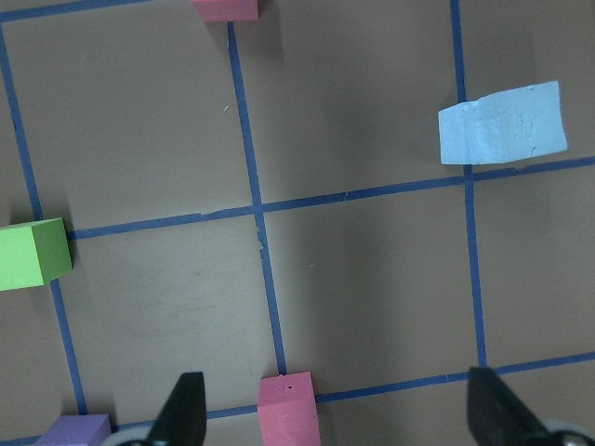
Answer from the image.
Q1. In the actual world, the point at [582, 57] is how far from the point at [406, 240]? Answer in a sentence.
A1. The distance of the point at [582, 57] from the point at [406, 240] is about 27.9 cm.

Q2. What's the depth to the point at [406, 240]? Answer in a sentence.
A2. From the lens, the point at [406, 240] is about 49.4 cm away.

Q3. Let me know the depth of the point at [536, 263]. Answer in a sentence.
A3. The photo places the point at [536, 263] at a depth of 50.3 cm.

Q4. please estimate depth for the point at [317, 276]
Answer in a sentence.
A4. The point at [317, 276] is at a depth of 49.6 cm.

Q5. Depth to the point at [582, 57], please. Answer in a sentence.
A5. The z-distance from the camera to the point at [582, 57] is 47.4 cm.

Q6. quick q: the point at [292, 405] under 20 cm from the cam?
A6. Nope.

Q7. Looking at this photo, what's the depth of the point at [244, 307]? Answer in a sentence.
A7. From the viewpoint of this photo, the point at [244, 307] is 49.7 cm away.

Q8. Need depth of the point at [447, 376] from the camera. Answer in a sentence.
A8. The point at [447, 376] appears at a camera distance of 51.8 cm.

